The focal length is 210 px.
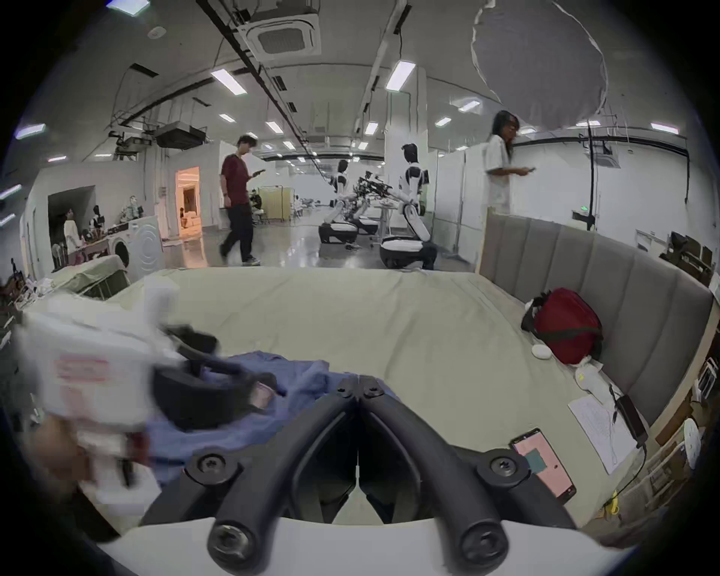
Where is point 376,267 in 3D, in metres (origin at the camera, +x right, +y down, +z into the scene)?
(0.210, -0.270, 2.707)

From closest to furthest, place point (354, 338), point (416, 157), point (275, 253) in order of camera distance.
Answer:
point (354, 338)
point (416, 157)
point (275, 253)

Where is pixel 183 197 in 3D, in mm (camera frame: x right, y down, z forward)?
(-6351, -3263, 5478)

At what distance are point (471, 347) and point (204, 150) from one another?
27.277 feet

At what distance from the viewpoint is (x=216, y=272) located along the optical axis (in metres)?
0.95

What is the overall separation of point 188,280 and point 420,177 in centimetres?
236.8

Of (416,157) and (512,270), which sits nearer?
(512,270)

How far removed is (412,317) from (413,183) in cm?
206.5

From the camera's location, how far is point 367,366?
435mm

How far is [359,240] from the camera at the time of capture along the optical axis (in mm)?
4192

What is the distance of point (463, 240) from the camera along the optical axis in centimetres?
303.5

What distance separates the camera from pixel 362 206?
15.569 ft

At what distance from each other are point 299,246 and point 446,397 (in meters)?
3.88

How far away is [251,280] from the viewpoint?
0.87m

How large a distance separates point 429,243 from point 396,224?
267.5 cm

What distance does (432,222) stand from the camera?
409.7cm

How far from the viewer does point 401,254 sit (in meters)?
2.47

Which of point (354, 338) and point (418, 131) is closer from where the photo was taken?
point (354, 338)

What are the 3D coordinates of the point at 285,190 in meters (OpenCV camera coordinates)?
(-2.609, -3.435, 6.674)

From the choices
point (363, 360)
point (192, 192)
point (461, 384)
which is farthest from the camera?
point (192, 192)

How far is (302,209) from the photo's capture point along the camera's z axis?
703.2 cm

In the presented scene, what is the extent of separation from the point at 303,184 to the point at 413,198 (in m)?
6.02

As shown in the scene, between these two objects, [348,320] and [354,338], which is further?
[348,320]
